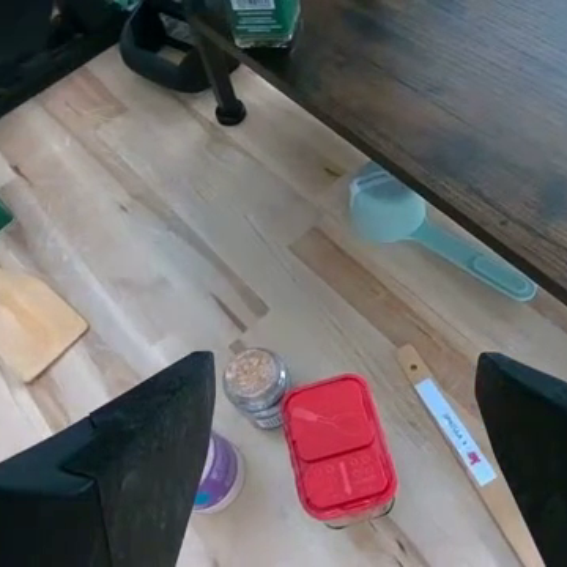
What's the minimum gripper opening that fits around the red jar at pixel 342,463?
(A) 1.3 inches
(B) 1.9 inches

B

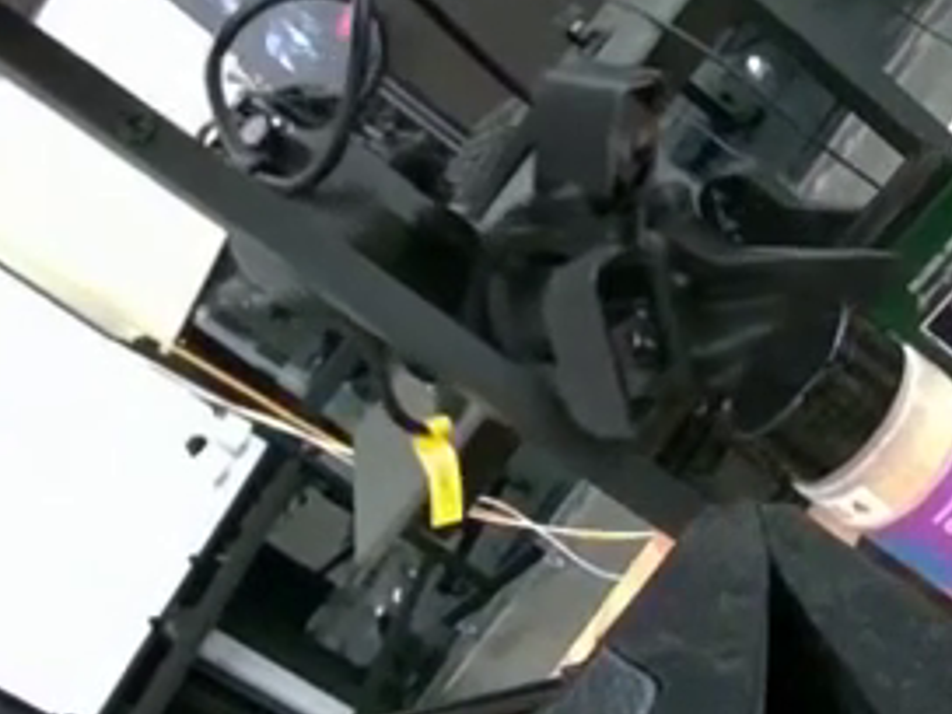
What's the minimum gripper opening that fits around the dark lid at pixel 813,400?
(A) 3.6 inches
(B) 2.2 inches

B

